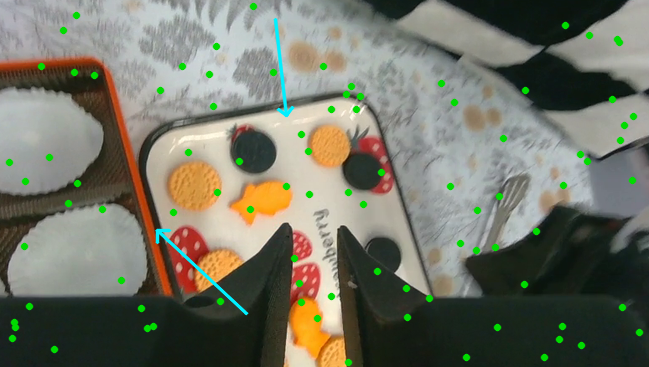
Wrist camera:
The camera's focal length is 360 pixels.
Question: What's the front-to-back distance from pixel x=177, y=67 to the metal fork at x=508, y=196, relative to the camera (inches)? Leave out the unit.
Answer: 6.2

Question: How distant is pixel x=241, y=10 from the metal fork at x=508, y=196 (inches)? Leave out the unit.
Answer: 17.1

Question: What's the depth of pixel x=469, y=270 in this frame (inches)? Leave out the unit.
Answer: 12.3

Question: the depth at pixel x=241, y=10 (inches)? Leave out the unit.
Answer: 15.8

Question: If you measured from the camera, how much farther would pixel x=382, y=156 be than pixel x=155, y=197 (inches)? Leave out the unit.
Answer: 4.0

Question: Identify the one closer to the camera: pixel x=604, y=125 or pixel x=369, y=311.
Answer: pixel x=369, y=311

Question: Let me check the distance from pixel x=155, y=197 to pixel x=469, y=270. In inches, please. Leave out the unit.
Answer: 11.4

